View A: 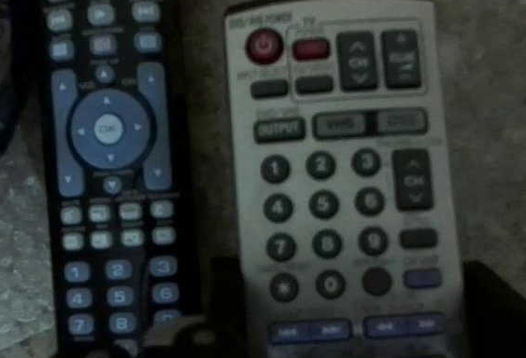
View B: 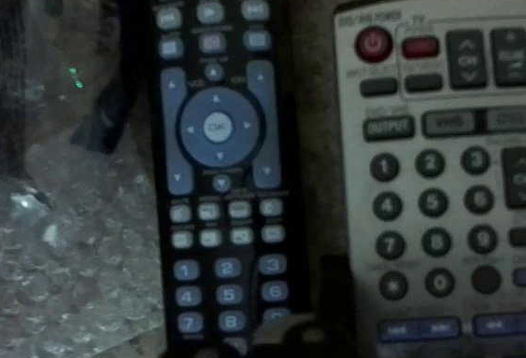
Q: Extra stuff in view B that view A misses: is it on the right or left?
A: left
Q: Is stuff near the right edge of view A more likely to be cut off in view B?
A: yes
